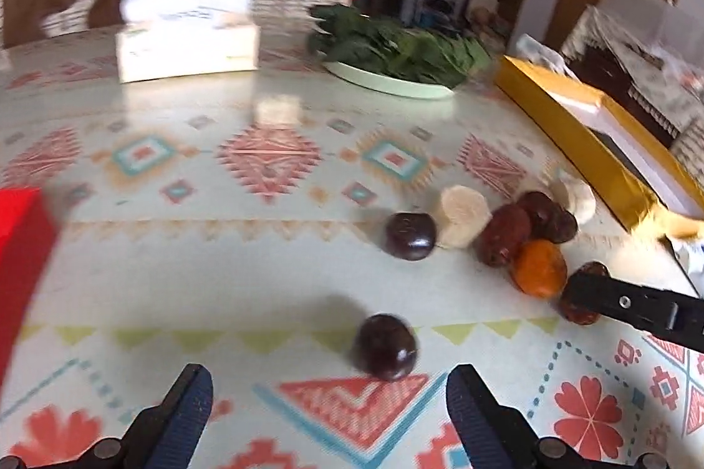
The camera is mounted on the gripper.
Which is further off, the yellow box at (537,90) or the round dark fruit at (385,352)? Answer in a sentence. The farther one is the yellow box.
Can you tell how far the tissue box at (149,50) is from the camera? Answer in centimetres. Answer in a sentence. It's roughly 30 centimeters from the lens.
